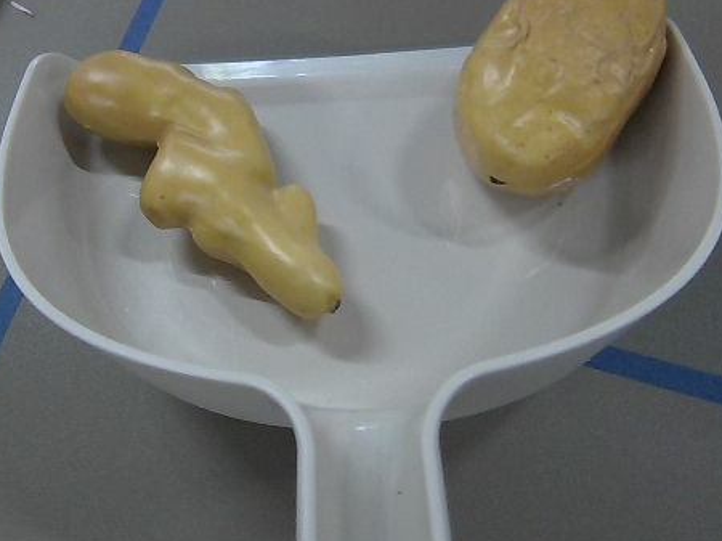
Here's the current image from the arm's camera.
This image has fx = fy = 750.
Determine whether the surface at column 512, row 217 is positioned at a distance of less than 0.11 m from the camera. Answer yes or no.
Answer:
No.
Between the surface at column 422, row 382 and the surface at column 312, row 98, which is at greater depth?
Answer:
surface at column 312, row 98
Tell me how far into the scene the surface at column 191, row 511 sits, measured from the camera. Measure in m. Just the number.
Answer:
0.261
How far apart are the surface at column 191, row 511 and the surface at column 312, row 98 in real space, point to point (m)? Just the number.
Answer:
0.156
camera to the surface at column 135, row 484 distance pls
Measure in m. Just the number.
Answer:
0.265
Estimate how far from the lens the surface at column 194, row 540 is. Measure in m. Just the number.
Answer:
0.258
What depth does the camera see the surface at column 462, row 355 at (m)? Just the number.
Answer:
0.241
